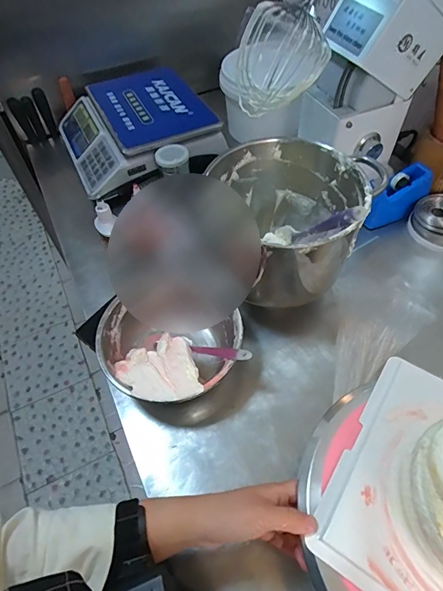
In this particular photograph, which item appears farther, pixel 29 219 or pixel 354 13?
pixel 29 219

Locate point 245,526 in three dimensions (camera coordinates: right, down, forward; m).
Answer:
(0.022, 0.211, 0.339)

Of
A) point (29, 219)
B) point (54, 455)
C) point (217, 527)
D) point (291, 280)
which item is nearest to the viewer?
point (217, 527)

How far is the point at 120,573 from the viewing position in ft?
1.063

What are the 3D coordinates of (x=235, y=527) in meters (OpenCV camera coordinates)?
(0.013, 0.212, 0.340)

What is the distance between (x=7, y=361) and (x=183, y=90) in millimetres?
1192

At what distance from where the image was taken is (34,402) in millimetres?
1358

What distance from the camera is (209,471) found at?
1.667 ft

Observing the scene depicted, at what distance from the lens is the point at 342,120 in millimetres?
656

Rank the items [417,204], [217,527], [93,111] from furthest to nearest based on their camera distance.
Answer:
[93,111] > [417,204] > [217,527]

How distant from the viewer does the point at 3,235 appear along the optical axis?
5.965 feet

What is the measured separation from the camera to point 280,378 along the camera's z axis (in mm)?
585

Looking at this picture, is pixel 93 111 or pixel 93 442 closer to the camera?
pixel 93 111

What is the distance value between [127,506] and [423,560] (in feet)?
0.884

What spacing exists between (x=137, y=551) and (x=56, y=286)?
4.878 feet

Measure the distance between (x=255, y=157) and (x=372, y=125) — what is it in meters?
0.265

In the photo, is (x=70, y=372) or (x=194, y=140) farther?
(x=70, y=372)

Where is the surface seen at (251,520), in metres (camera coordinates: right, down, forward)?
(0.027, 0.206, 0.341)

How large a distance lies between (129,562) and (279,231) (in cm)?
51.0

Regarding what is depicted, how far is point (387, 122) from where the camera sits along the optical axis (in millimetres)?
697

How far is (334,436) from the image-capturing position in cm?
40.2

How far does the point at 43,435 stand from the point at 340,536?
4.028ft

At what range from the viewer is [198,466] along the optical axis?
20.15 inches
